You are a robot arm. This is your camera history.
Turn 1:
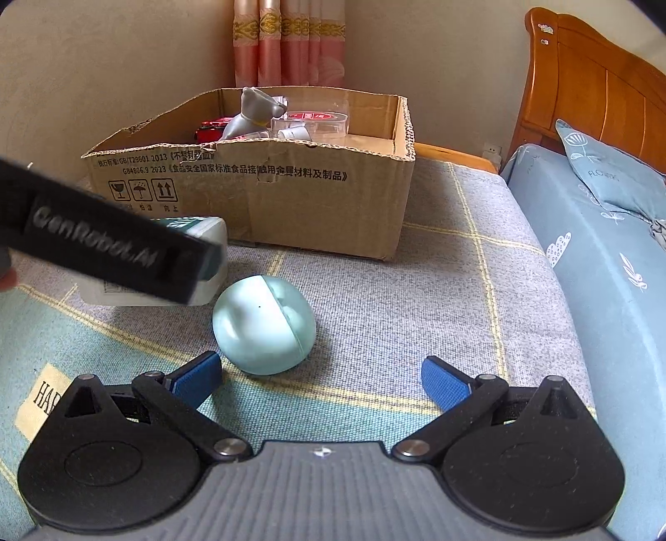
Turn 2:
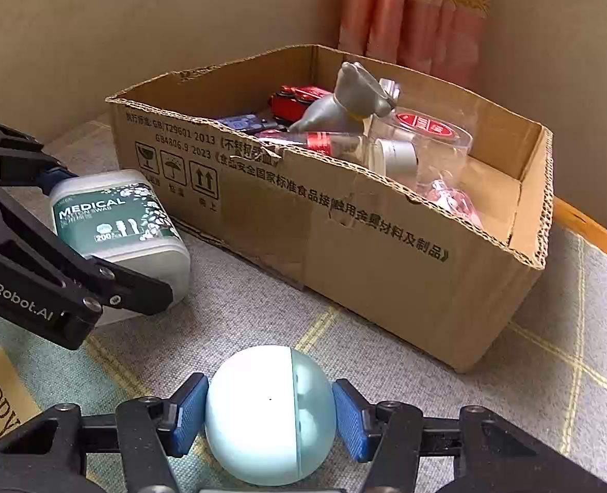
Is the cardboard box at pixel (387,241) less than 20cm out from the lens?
yes
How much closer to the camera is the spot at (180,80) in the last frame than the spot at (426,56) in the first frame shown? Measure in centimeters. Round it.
68cm
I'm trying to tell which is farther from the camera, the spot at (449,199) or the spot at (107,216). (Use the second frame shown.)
the spot at (449,199)
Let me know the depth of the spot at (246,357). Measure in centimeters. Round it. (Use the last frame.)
about 13cm
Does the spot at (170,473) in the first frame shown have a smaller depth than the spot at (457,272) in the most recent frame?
yes
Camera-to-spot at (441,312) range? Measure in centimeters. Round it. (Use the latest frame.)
about 16cm
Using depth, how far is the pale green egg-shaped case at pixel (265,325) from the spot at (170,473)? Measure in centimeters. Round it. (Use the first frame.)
about 10cm
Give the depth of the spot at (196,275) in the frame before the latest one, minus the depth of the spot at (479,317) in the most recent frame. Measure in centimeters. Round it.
-7cm
